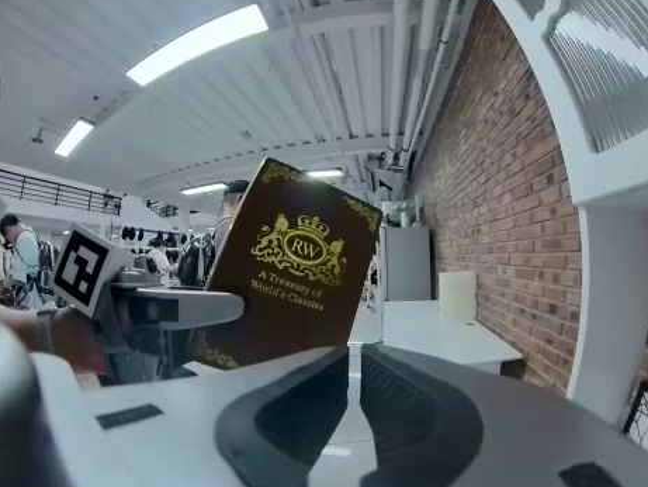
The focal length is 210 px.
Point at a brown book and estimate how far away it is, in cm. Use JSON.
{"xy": [286, 270], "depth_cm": 20.5}
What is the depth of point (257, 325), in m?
0.19
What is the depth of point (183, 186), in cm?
365.9
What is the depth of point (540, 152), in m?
0.62
